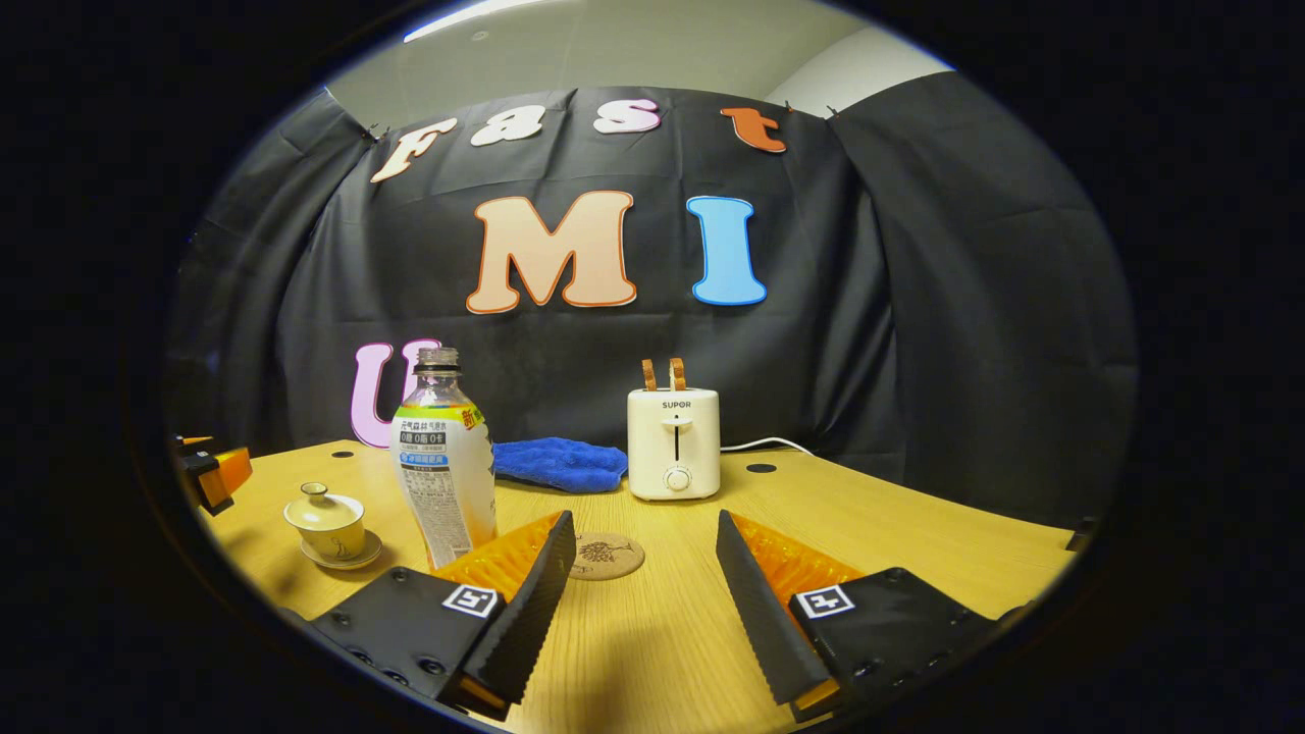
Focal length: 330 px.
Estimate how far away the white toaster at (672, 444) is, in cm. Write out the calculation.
Physical size ≈ 14.4 cm
Endpoints: (628, 444), (719, 444)
Size in the image = 719 - 628 = 91 px
Depth = focal length × physical size / size in the image = 330 × 14.4 / 91 = 52.2 cm
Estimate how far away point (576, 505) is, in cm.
47.6
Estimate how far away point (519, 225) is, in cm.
76.5
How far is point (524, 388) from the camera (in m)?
0.789
